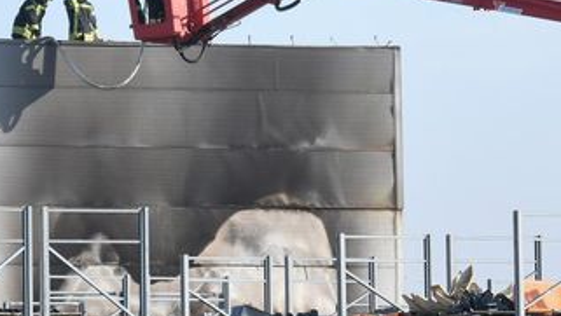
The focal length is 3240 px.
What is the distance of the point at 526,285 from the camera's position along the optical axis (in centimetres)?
5903

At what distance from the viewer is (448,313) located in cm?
5448

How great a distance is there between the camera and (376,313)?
65761mm

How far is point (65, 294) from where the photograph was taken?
215ft

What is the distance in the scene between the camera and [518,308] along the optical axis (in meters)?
51.8

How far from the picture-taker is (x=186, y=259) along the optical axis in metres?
60.1

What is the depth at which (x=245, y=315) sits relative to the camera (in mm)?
61164

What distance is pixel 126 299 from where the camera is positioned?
68134 mm

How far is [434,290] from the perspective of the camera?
185 feet
